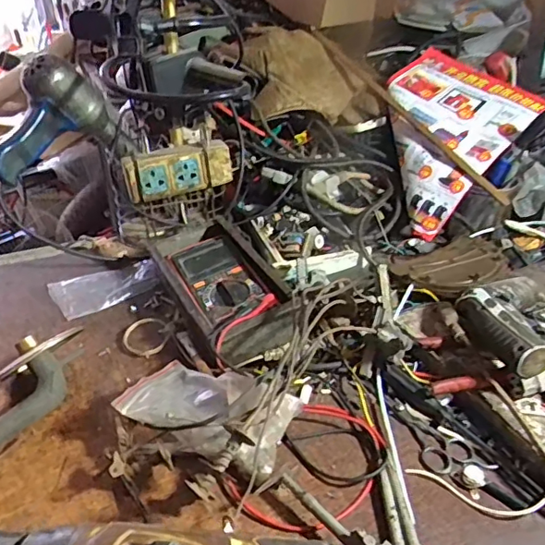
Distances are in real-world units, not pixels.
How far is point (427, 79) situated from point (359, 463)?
65.2 cm

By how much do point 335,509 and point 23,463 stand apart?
26.7 cm

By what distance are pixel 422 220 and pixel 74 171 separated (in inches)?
65.22

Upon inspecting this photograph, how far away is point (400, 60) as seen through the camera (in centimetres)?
102.6

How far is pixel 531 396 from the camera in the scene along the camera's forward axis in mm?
512

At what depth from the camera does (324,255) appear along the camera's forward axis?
689 mm

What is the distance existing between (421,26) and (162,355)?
0.780m

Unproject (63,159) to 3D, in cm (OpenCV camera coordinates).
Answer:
(-77.9, -42.2, 203.6)

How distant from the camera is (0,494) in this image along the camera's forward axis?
44.2cm

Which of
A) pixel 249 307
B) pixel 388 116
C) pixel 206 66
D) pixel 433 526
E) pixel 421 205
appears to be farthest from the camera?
pixel 388 116

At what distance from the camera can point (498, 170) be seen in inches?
32.06

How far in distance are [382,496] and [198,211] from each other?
509 mm

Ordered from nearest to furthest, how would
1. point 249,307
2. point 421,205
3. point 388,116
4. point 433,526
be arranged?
point 433,526 → point 249,307 → point 421,205 → point 388,116

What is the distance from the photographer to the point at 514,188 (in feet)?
2.656

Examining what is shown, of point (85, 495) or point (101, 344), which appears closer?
point (85, 495)

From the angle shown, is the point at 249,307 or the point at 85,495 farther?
the point at 249,307

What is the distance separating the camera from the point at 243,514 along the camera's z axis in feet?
1.446

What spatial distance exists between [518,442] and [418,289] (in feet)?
0.688

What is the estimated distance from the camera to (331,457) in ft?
1.611

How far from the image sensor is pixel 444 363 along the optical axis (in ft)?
1.833

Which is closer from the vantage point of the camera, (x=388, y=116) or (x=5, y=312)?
(x=5, y=312)

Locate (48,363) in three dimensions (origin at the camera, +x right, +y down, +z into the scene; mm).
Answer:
(-212, 86, 518)

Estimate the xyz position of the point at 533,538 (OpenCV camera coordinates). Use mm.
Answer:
(209, 213, 438)
